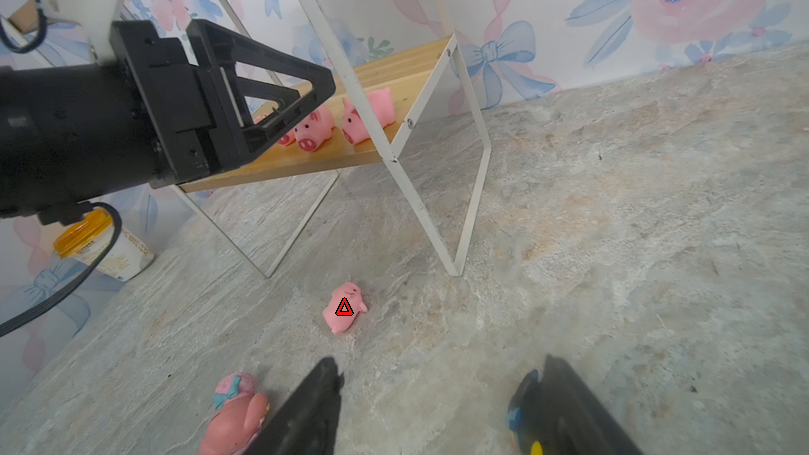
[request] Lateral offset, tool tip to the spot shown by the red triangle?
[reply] 0.105 m left
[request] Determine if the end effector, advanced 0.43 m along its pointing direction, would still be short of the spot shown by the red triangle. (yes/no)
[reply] No
